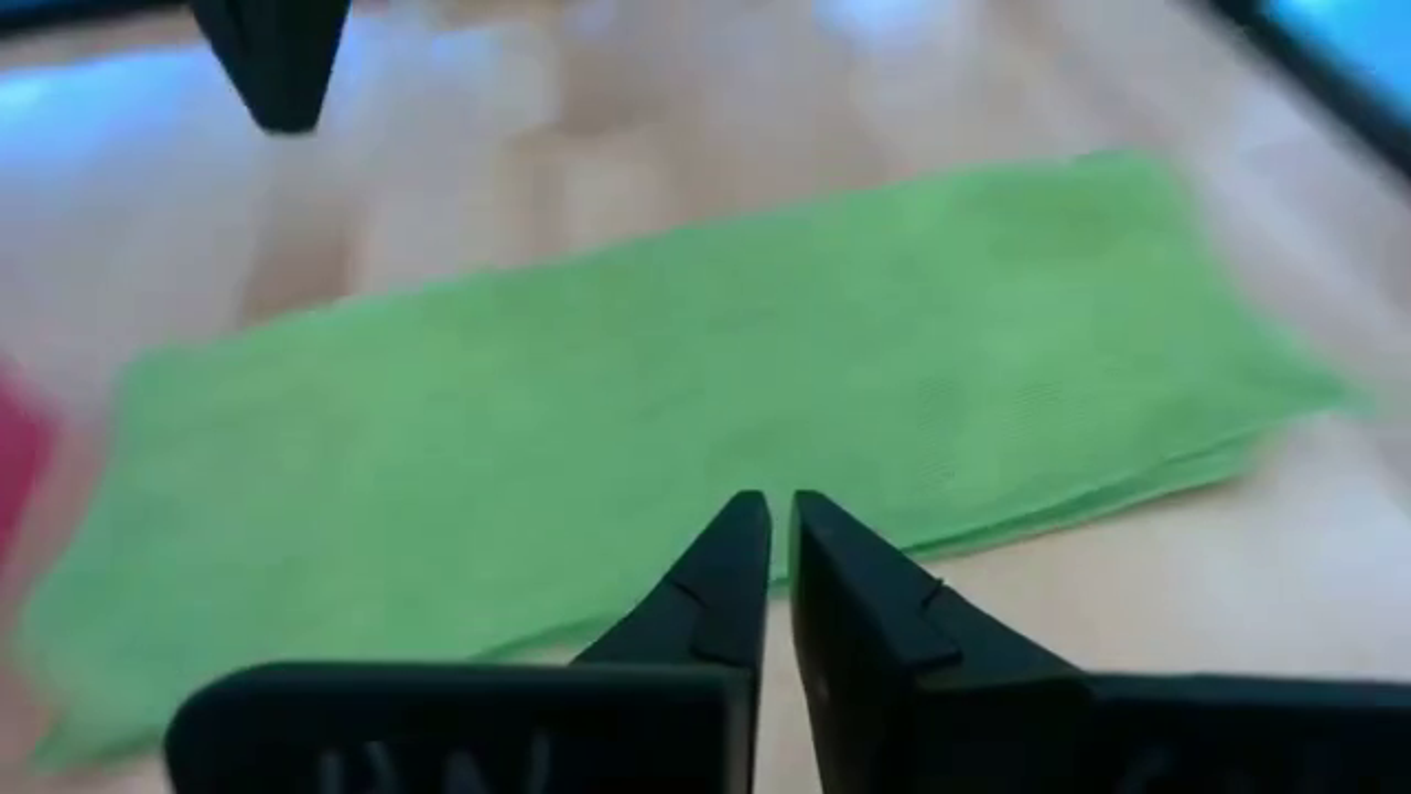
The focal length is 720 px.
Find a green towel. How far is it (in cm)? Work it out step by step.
Location: (424, 470)
Edge pixels: (55, 570), (1230, 291)
Apparent size = sqrt((1230 - 55)^2 + (570 - 291)^2) = 1208 px
Real size: about 42.8 cm
Depth = focal length * real size / apparent size = 720 * 42.8 / 1208 = 25.5 cm
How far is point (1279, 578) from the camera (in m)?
0.21
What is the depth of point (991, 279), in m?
0.28
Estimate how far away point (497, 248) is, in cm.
30.7
